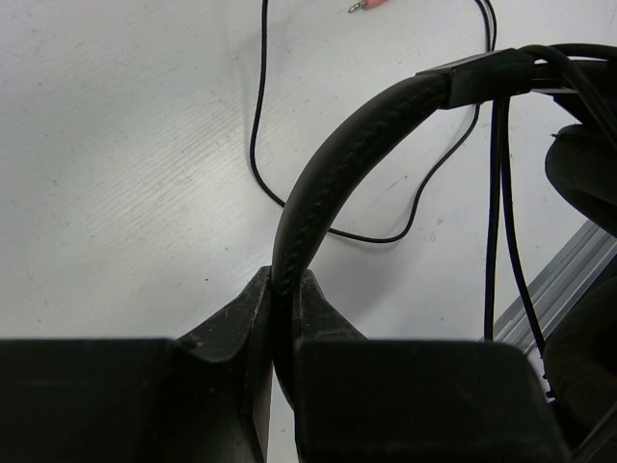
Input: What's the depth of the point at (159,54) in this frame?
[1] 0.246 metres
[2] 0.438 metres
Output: [1] 0.246 metres
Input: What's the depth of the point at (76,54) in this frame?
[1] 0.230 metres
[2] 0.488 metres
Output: [1] 0.230 metres
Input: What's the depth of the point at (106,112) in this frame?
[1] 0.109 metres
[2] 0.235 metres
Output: [2] 0.235 metres
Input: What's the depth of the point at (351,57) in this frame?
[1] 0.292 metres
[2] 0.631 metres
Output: [1] 0.292 metres
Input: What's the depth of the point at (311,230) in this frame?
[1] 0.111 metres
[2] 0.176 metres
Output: [1] 0.111 metres
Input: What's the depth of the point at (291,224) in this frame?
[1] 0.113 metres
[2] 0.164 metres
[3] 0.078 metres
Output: [1] 0.113 metres
